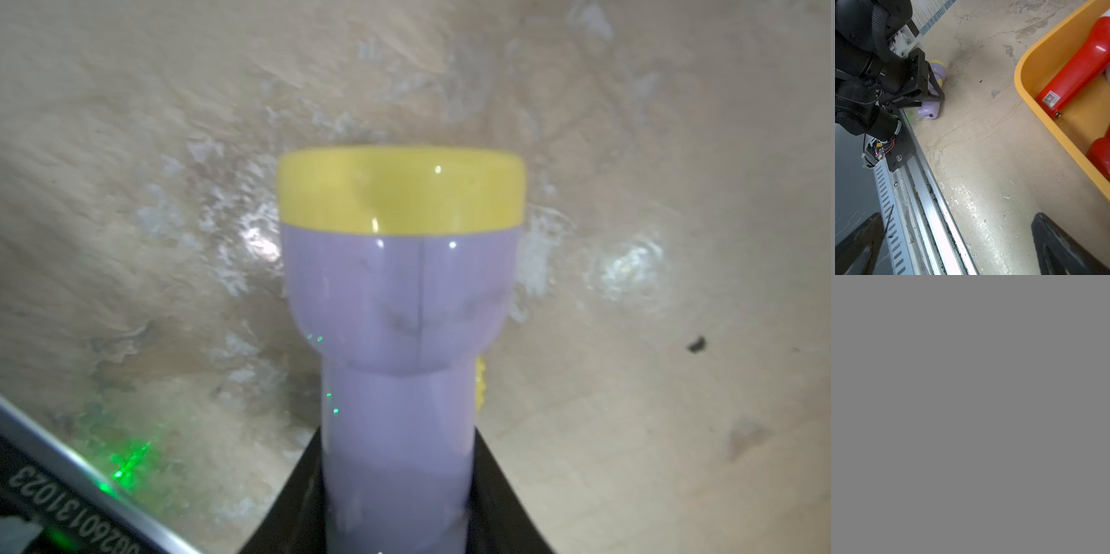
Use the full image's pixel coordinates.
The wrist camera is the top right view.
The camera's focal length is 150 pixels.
How far must the jaws travel forward to reach the level of the yellow-orange storage box at (1038, 71)?
16.8 centimetres.
Which way and how far, horizontally and vertically, to line the fingers up with the yellow-orange storage box at (1038, 71)?
11.0 centimetres right / 6.7 centimetres up.
